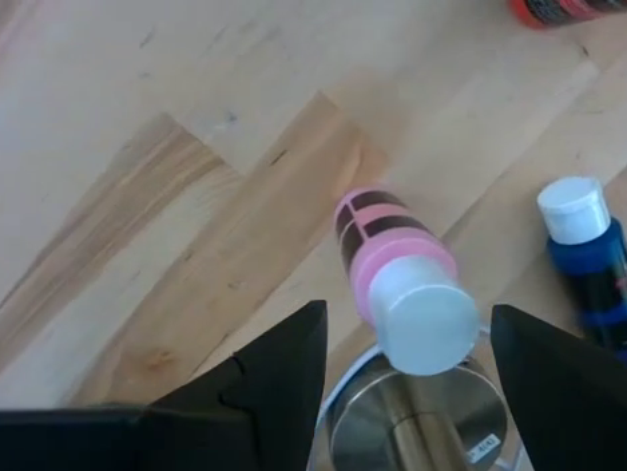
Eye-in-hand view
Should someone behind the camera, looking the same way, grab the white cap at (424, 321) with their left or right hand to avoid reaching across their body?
Right
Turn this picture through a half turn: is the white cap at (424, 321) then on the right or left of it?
Left
